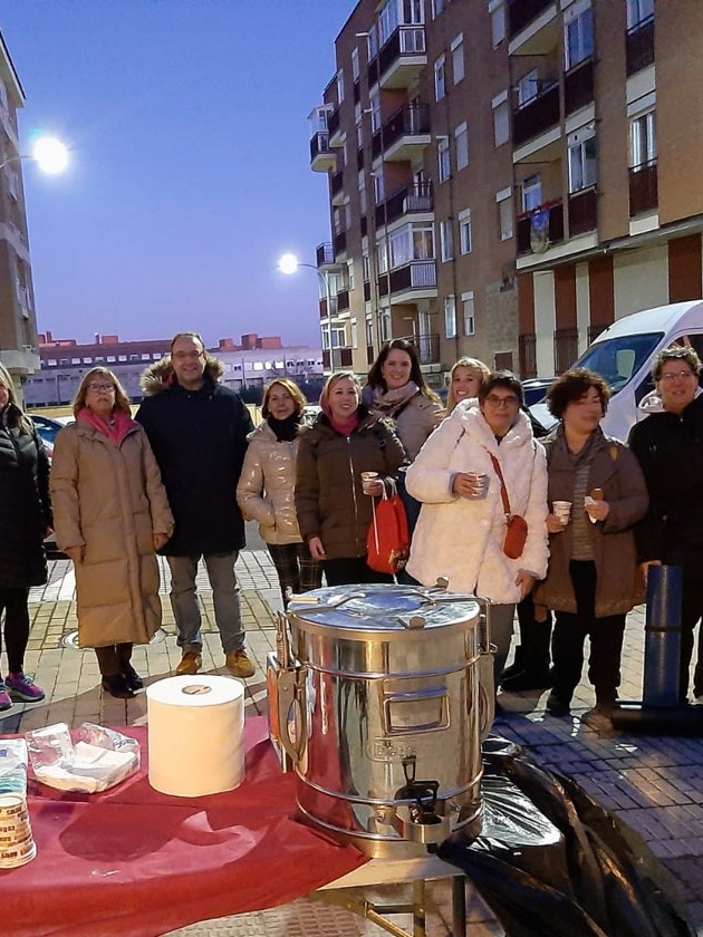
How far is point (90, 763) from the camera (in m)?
2.376
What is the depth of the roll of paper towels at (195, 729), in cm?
220.1
